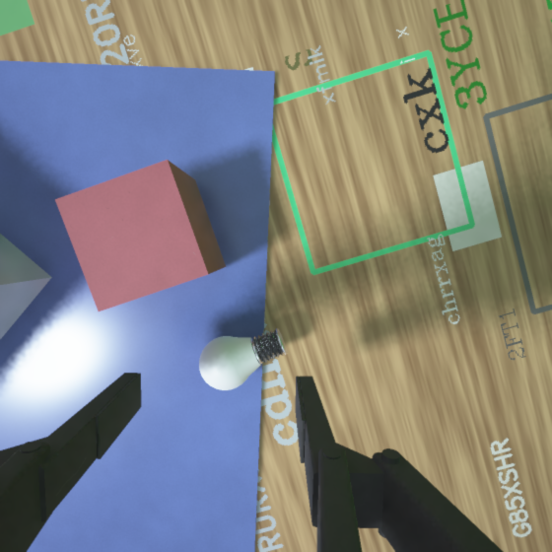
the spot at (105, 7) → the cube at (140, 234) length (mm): 128
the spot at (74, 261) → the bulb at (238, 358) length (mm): 100
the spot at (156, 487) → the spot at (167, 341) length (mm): 82
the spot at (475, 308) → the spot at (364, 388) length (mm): 72
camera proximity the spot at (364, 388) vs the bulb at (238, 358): bulb at (238, 358)
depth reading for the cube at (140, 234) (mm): 147
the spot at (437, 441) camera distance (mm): 204
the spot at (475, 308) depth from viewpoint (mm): 197
